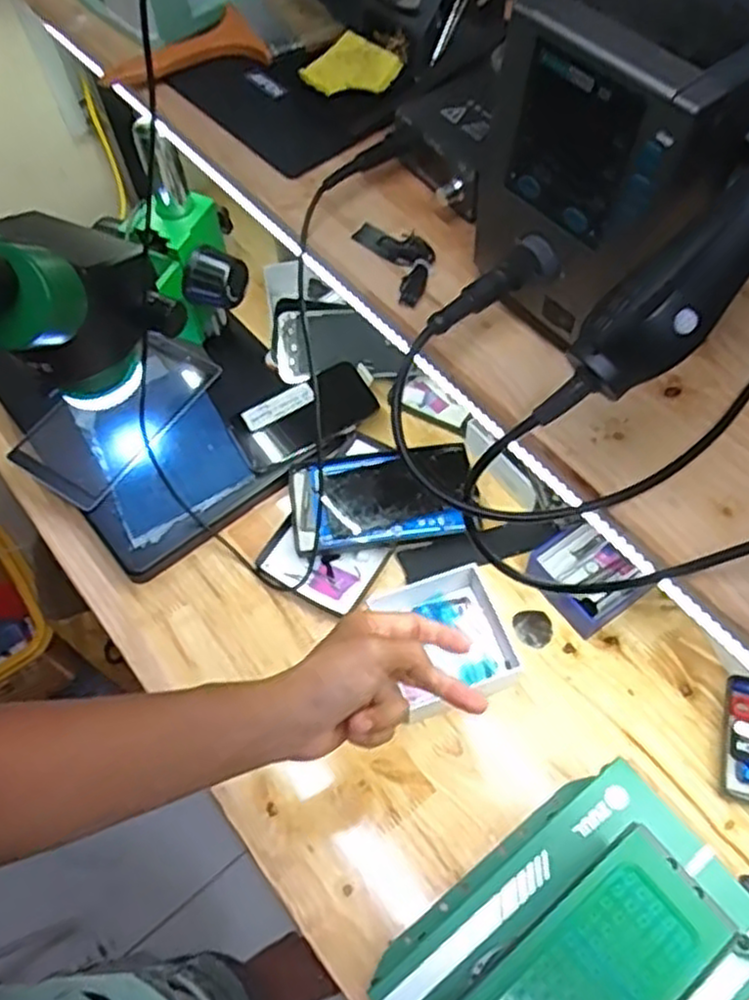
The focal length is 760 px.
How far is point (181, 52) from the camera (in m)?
0.597
